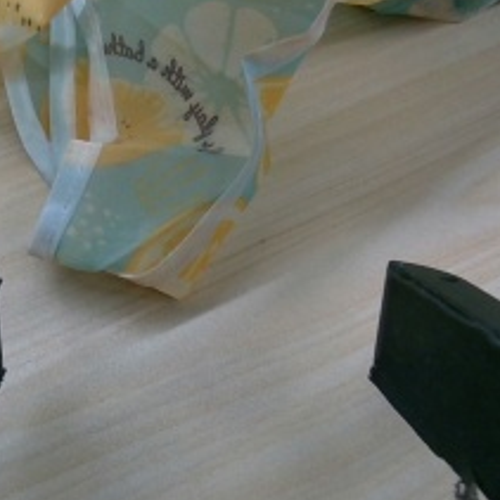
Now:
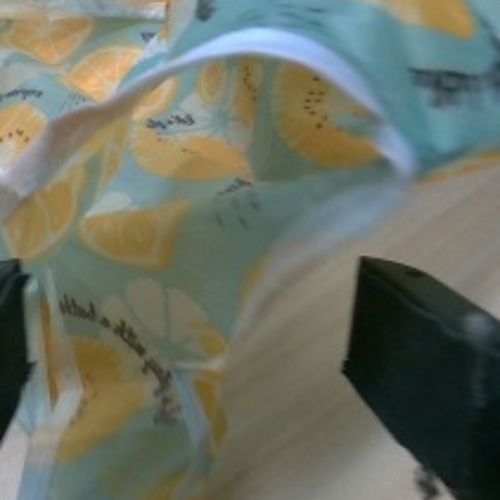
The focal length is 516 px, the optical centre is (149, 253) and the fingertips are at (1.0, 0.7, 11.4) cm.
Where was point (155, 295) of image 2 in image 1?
[219, 19]
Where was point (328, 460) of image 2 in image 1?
[351, 236]
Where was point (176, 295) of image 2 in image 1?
[246, 15]
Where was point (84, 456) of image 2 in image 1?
[124, 166]
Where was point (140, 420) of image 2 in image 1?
[183, 149]
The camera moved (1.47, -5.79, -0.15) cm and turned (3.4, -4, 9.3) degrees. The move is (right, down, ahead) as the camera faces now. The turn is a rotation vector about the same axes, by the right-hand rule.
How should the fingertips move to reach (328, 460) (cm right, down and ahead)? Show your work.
Match in image 1: (351, 236)
Lens distortion: small
Without the rotation = (351, 236) rotated by (-3.4, 4, -9.3) degrees = (390, 230)
Shift in y = 230 - 460 = -230 px
Pixels from centre = 230 - 253 = -23 px
Depth = (focal length * move down - pixels from centre * move ahead) / shift = (516 * (-5.79) - (-23) * (-0.15)) / (-230) = (-2987.64 - 3.45) / (-230) = -2991.09 / (-230) = 13.0 cm
Right of the camera = (x - centre x) * depth / focal length = (328 - 149) * 13.0 / 516 = 4.5 cm
Down from the camera = (y - centre y) * depth / focal length = (460 - 253) * 13.0 / 516 = 5.2 cm
From the fingertips = (right, down, depth) - fingertips = (4.5, 5.2, 13.0) - (1.0, 0.7, 11.4) = (3.5, 4.5, 1.6) cm
Between the fingers? no
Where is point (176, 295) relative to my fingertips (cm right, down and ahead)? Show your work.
Match in image 1: (246, 15)
Lens distortion: small
Without the rotation = (246, 15) rotated by (-3.4, 4, -9.3) degrees = (244, 33)
Shift in y = 33 - 295 = -262 px
Pixels from centre = 33 - 253 = -220 px
Depth = (focal length * move down - pixels from centre * move ahead) / shift = (516 * (-5.79) - (-220) * (-0.15)) / (-262) = (-2987.64 - 33) / (-262) = -3020.64 / (-262) = 11.5 cm
Right of the camera = (x - centre x) * depth / focal length = (176 - 149) * 11.5 / 516 = 0.6 cm
Down from the camera = (y - centre y) * depth / focal length = (295 - 253) * 11.5 / 516 = 0.9 cm
From the fingertips = (right, down, depth) - fingertips = (0.6, 0.9, 11.5) - (1.0, 0.7, 11.4) = (-0.4, 0.2, 0.1) cm
Between the fingers? yes
